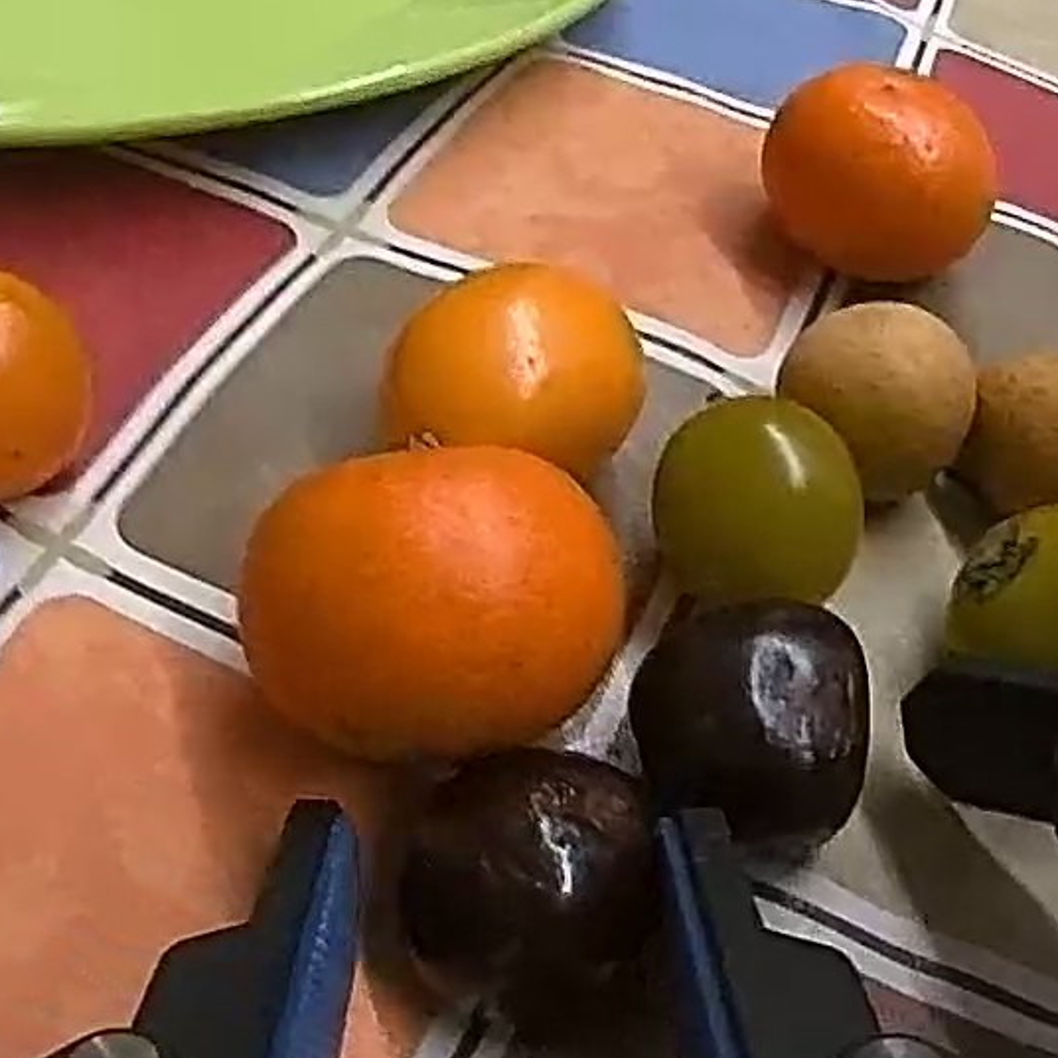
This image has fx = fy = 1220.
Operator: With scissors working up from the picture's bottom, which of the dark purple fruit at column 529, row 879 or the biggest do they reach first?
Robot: The dark purple fruit
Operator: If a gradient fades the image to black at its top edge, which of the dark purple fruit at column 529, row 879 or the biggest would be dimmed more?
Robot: The biggest
